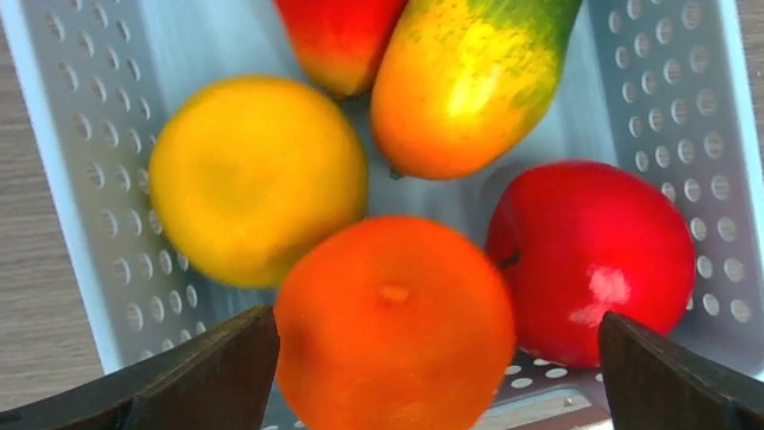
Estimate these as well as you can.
Relative to the yellow fruit near (257, 179), the green-and-yellow mango near (480, 46) is, in the camera's directions, 3 inches right, 2 inches up and 0 inches forward.
Considering only the image's vertical axis, the way the yellow fruit near (257, 179) lies from the red apple is up.
Direction to move the gripper sideways, toward the red apple: right.
